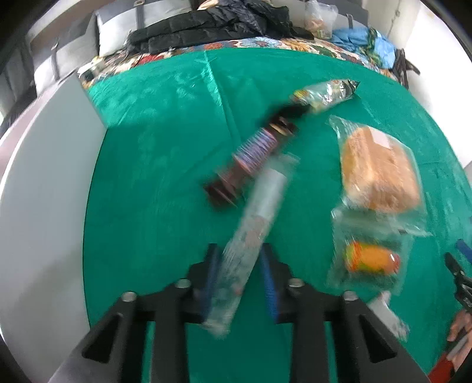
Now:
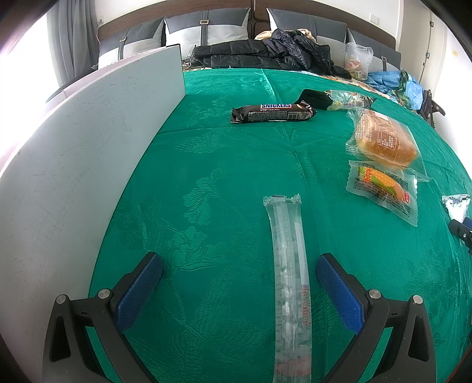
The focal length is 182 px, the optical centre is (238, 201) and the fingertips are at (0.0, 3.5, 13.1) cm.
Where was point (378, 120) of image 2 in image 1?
[379, 158]
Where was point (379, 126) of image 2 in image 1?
[382, 176]
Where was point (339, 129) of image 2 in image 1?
[318, 152]
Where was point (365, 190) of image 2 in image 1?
[348, 279]
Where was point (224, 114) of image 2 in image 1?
[153, 172]
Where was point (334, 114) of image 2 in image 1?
[310, 120]
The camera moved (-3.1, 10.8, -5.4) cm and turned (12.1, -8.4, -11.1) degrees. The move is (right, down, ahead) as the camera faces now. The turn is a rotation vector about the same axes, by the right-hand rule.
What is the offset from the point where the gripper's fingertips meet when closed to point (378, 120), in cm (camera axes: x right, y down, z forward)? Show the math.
Match in image 1: (379, 158)
Lens distortion: too large to triangulate
Depth by eye ~ 14.9 cm
Right of the camera ~ 16.4 cm
Down from the camera ~ -9.5 cm
Offset = (right, down, depth) - fingertips = (16.4, -9.5, 14.9) - (0.0, 3.5, 13.1) = (16.4, -13.0, 1.8) cm
Between the fingers? no
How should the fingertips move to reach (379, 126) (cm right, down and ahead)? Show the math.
Match in image 1: (382, 176)
Lens distortion: too large to triangulate
Depth by eye ~ 14.0 cm
Right of the camera ~ 15.3 cm
Down from the camera ~ -8.1 cm
Offset = (right, down, depth) - fingertips = (15.3, -8.1, 14.0) - (0.0, 3.5, 13.1) = (15.3, -11.6, 0.9) cm
Between the fingers? no
